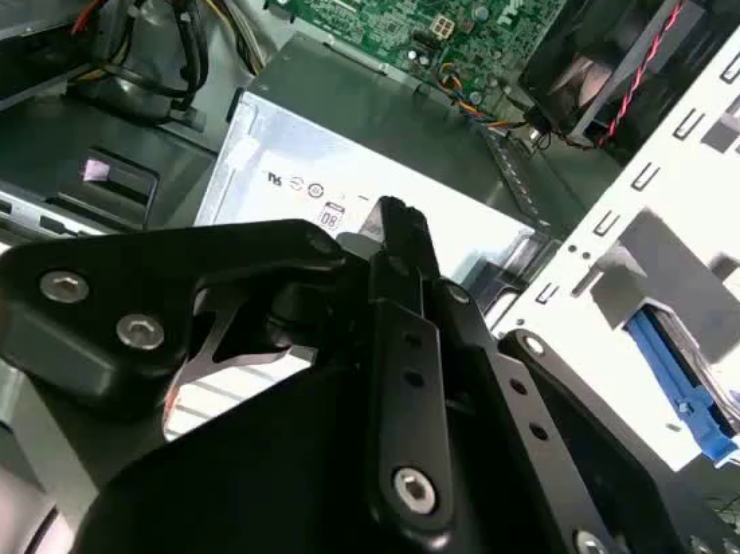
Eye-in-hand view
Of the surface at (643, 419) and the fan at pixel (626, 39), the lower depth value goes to the fan at pixel (626, 39).
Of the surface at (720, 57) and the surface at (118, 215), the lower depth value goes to the surface at (720, 57).
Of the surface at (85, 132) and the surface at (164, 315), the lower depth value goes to the surface at (164, 315).
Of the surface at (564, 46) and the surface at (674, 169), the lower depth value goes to the surface at (674, 169).
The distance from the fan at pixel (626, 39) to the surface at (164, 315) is 195 mm.
